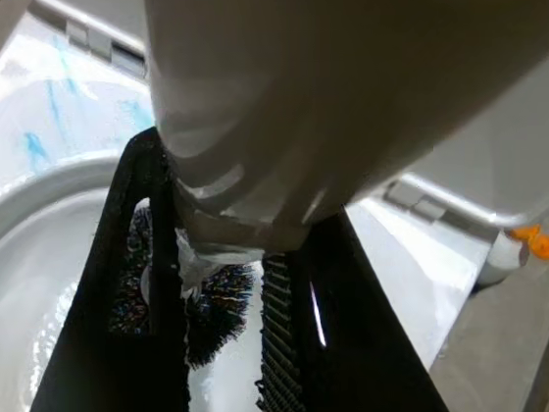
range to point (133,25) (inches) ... 17
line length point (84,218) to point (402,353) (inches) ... 19
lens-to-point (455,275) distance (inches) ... 19
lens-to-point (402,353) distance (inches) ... 3
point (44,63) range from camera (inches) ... 19
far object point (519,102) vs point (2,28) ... point (2,28)
